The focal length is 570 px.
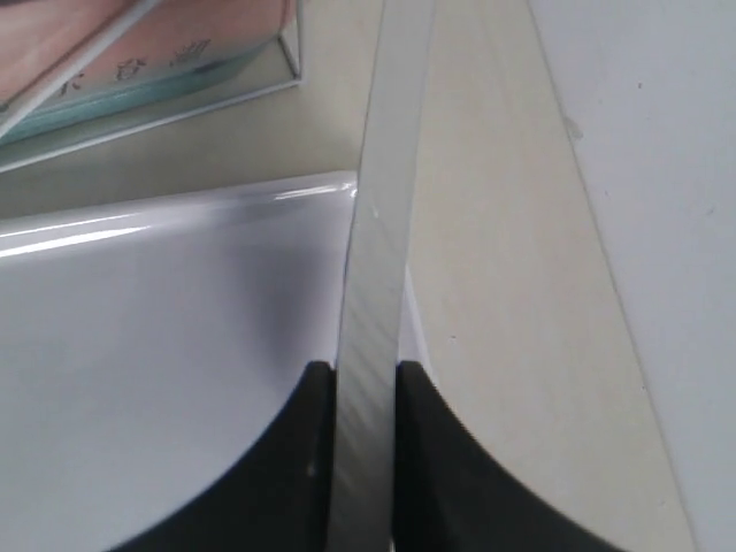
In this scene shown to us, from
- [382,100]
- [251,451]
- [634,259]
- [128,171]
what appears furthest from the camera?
[634,259]

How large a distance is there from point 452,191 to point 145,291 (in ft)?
0.72

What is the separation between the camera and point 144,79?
0.26m

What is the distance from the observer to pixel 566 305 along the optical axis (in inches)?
17.74

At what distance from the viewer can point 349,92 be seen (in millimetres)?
370

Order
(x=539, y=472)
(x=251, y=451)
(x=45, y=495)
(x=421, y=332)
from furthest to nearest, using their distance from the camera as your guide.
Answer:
(x=539, y=472) > (x=421, y=332) > (x=45, y=495) > (x=251, y=451)

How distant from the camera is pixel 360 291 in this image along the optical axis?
10.1cm

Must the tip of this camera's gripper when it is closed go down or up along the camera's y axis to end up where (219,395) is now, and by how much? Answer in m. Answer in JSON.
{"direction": "down", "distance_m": 0.042}

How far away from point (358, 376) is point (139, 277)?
21.5 centimetres

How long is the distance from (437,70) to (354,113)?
84 mm

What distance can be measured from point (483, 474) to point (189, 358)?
0.24 metres

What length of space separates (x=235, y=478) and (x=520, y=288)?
377 mm

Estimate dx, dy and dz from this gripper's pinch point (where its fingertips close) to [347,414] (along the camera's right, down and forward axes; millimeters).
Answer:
(-3, -4, -23)

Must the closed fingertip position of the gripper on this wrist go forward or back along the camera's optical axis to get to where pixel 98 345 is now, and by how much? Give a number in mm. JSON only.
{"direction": "forward", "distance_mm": 149}

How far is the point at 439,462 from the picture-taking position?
7.9cm

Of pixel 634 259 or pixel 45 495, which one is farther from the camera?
pixel 634 259

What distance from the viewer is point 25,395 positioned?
25.1 centimetres

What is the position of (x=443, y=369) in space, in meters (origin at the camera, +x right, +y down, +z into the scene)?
(0.051, 0.078, 0.376)

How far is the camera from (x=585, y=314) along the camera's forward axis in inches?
18.15

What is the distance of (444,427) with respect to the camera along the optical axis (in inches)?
3.54

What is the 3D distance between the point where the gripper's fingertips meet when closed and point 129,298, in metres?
0.20

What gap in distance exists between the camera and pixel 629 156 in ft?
1.43

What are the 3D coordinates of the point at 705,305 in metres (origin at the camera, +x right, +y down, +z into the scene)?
(0.247, 0.038, 0.417)

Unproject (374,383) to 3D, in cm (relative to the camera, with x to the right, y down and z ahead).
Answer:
(0.1, 2.3, 9.9)

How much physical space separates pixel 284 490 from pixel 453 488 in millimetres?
22

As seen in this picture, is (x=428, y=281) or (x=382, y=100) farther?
(x=428, y=281)
